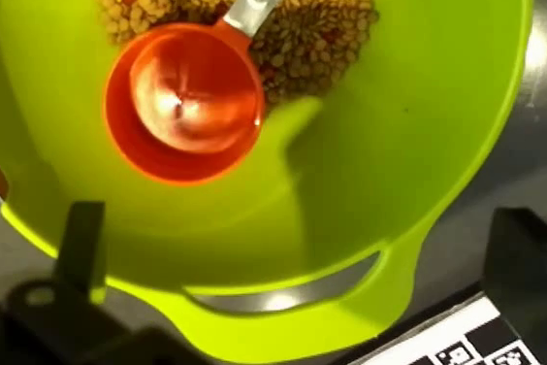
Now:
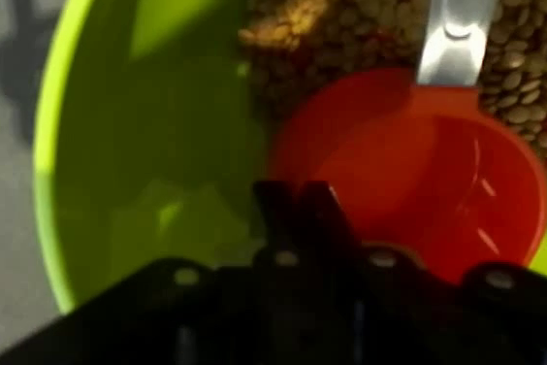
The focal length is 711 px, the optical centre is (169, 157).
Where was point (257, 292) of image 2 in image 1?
on the gripper
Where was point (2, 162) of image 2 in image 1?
out of view
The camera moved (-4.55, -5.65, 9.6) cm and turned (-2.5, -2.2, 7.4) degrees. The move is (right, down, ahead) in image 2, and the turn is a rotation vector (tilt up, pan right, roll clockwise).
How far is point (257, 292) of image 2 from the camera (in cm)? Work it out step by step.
In image 1: it moves with the camera, so can't triangulate
Estimated depth ≈ 11.7 cm
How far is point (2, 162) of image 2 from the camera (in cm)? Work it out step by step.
In image 1: out of view, so can't triangulate
Estimated depth ≈ 22.5 cm
